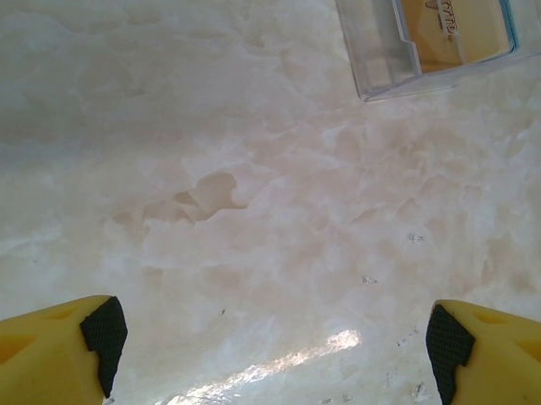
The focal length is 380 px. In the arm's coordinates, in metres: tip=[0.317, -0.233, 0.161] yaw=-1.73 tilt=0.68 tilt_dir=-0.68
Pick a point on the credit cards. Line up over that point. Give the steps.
Credit cards: pixel (450, 12)
Going straight down, the gripper lands at: (184, 262)
Offset right in the picture ≈ 0.162 m
Offset up in the picture ≈ 0.165 m
Picture right, in the arm's axes = (cos(yaw), sin(yaw)) = (cos(-1.73), sin(-1.73)) = (-0.159, -0.987)
Picture up, in the arm's axes = (-sin(yaw), cos(yaw)) = (0.987, -0.159)
Move = offset right · picture right + offset up · picture up = 0.162 · (-0.159, -0.987) + 0.165 · (0.987, -0.159) = (0.137, -0.186) m
New position = tip + move = (0.317, -0.233) + (0.137, -0.186) = (0.454, -0.419) m
Length of the move = √(0.137² + (-0.186)²) = 0.231 m
Lined up before the move (within 0.02 m)? 0.231 ≥ 0.02, so no
